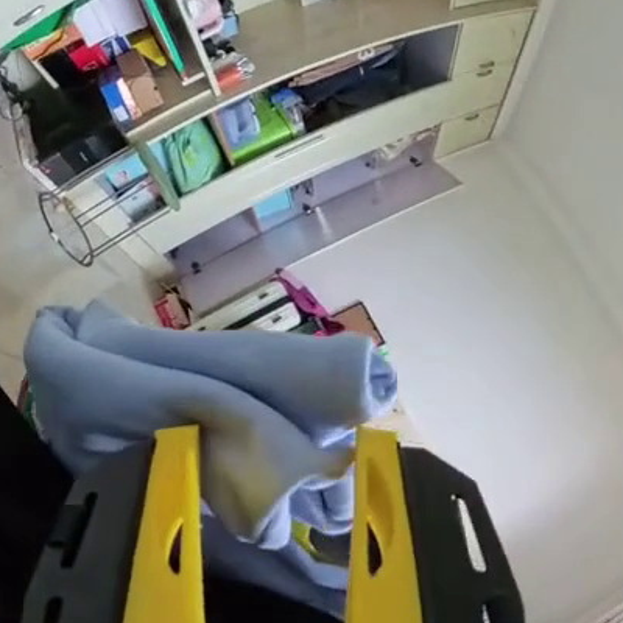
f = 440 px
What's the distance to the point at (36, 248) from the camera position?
1.78 m.
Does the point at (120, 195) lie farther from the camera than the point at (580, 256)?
No.
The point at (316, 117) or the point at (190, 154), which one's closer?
The point at (190, 154).
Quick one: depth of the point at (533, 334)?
3.56 m.
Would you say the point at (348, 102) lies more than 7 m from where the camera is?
No.
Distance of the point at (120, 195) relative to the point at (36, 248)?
1.21 m.
